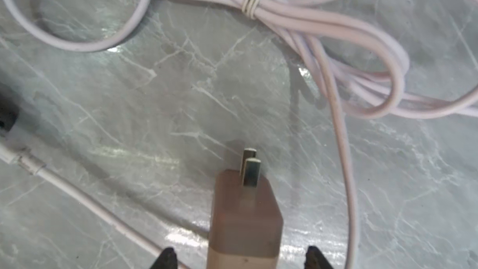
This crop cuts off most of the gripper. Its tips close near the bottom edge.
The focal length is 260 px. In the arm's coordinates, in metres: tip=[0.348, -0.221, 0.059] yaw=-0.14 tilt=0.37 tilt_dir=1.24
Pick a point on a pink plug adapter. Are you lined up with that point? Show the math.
Pink plug adapter: at (244, 227)
Where the gripper would land: (242, 258)
Error right in the picture ≈ 0.002 m
Error up in the picture ≈ 0.010 m
Picture right, in the arm's axes = (cos(yaw), sin(yaw)) = (cos(-0.14), sin(-0.14)) = (0.990, -0.140)
Picture up, in the arm's axes = (-sin(yaw), cos(yaw)) = (0.140, 0.990)
Move = error right × picture right + error up × picture up = 0.002 × (0.990, -0.140) + 0.010 × (0.140, 0.990) = (0.003, 0.010) m
Target = tip + move = (0.348, -0.221) + (0.003, 0.010) = (0.351, -0.211) m
Distance to move = √(0.003² + 0.010²) = 0.010 m
Lined up (within 0.02 m)? 0.010 < 0.02, so yes
